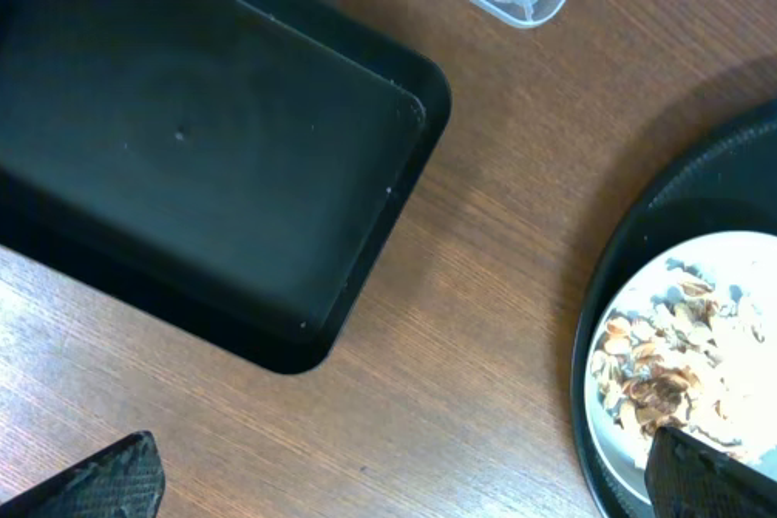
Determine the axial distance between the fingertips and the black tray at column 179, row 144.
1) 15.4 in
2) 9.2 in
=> 2) 9.2 in
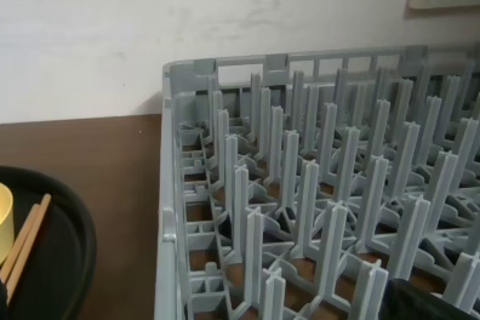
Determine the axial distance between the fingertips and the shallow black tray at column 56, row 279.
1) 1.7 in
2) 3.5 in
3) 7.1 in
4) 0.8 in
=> 3) 7.1 in
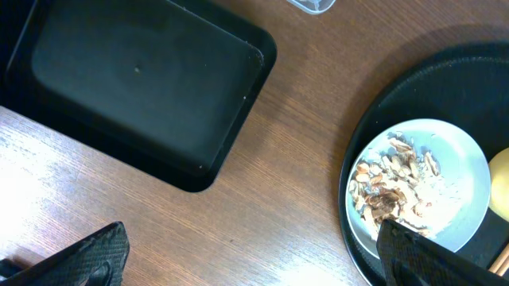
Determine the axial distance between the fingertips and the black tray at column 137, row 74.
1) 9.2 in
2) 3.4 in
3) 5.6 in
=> 1) 9.2 in
